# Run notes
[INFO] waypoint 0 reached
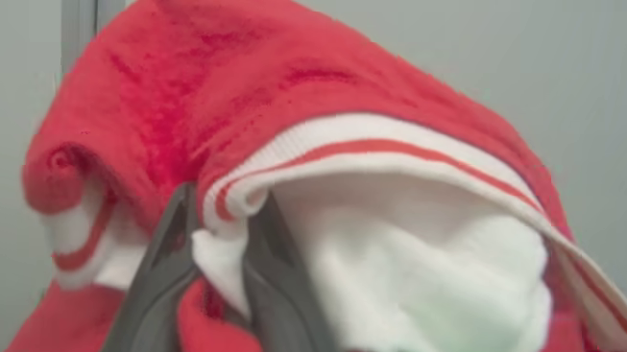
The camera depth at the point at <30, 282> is 0.565 m.
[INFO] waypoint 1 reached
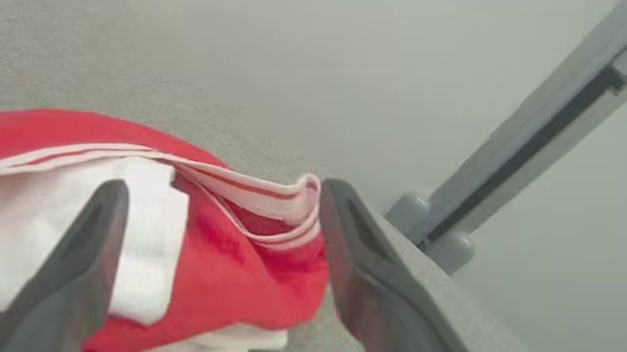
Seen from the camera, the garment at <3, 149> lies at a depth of 0.127 m.
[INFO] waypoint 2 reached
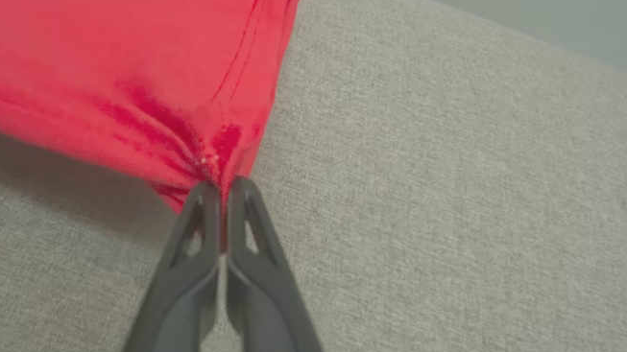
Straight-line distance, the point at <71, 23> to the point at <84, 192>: 0.067 m.
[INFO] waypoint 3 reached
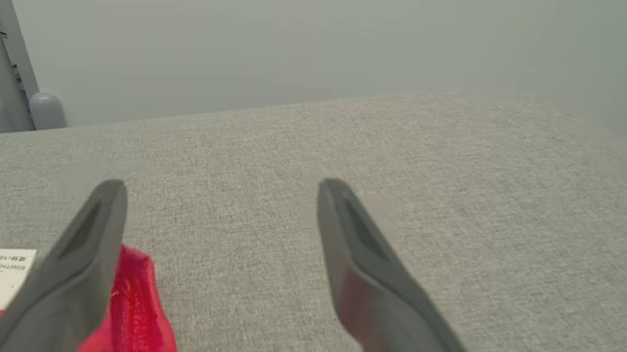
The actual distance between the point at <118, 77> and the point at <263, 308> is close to 0.463 m.
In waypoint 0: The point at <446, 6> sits 0.534 m from the camera.
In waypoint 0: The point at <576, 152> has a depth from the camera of 0.613 m.
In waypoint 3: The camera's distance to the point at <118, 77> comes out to 0.549 m.
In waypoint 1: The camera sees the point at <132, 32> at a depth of 0.370 m.
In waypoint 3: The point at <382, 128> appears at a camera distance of 0.301 m.
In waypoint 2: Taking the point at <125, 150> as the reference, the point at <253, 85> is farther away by 0.033 m.
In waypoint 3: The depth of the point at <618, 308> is 0.202 m.
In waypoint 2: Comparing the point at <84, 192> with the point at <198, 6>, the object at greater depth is the point at <198, 6>.
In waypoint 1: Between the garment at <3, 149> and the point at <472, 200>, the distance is 0.578 m.
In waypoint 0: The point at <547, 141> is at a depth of 0.603 m.
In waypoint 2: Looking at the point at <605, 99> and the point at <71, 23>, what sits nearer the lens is the point at <71, 23>.
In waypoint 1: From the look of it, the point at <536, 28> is 0.532 m from the camera.
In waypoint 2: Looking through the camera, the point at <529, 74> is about 0.303 m away.
